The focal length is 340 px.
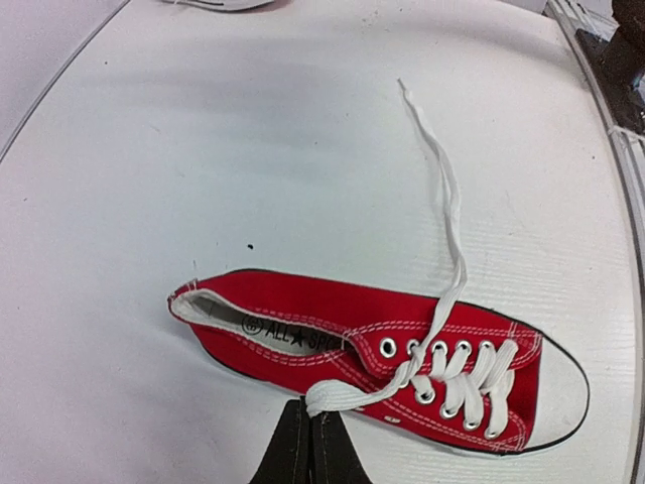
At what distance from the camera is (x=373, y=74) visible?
30.8 centimetres

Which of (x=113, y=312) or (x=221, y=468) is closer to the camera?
(x=221, y=468)

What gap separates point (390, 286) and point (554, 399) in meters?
0.128

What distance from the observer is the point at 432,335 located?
0.157 m

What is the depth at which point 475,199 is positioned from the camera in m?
0.247

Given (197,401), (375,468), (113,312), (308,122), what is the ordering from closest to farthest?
(375,468), (197,401), (113,312), (308,122)

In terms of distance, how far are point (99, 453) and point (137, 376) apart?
0.070 meters

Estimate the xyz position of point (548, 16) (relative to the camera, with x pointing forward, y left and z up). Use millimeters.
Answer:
(385, -379, 353)

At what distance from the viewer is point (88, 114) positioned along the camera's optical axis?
31.3 centimetres

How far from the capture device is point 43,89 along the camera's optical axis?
1.208 feet

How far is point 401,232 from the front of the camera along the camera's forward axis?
23.8cm

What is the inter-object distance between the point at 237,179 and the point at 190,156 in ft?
0.171

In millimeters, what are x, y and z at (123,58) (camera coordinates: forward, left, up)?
(353, 244, 226)

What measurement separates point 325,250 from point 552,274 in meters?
0.177

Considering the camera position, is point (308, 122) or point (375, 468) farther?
point (308, 122)

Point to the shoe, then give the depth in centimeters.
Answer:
(383,348), 14.7 centimeters

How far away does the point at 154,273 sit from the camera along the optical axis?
23.3 centimetres

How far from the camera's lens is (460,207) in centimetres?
24.4
